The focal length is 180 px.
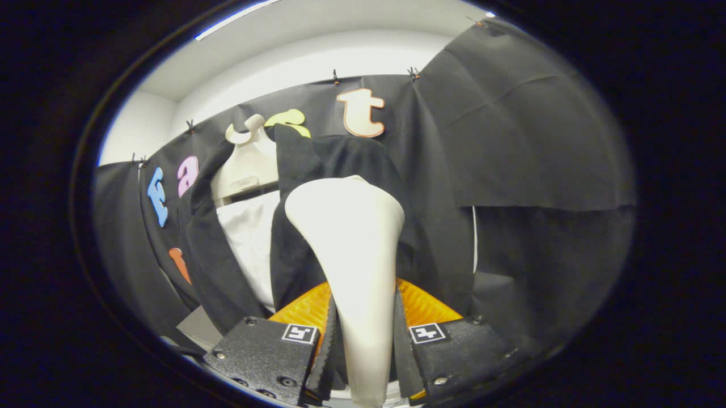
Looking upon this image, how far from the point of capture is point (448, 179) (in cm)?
68.1

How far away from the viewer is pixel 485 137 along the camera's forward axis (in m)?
0.445

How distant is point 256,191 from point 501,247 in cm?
79.4

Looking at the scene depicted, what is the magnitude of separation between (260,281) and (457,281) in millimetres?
801

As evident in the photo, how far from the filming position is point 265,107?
1.923 feet

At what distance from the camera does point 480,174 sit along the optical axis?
51.8cm

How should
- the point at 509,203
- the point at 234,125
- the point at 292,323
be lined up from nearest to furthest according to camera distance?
the point at 292,323, the point at 509,203, the point at 234,125

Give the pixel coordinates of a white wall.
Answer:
[317, 62]

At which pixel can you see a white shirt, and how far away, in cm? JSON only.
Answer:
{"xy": [252, 243], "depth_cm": 20.2}

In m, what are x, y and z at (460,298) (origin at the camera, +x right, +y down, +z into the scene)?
(0.448, 0.519, 0.694)

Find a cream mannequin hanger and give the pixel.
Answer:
(249, 164)

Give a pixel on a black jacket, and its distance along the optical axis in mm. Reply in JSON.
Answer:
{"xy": [334, 164], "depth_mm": 216}

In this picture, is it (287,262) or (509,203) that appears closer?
(287,262)

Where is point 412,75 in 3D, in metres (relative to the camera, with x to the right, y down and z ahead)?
(0.221, -0.750, 0.651)

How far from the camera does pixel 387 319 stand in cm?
9.4

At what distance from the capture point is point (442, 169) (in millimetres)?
692

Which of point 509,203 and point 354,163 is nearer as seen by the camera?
point 354,163

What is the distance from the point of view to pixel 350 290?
0.337 ft

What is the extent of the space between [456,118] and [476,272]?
774 mm

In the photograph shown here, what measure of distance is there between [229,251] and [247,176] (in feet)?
0.408

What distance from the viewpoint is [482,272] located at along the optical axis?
669 millimetres

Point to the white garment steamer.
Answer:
[354,243]
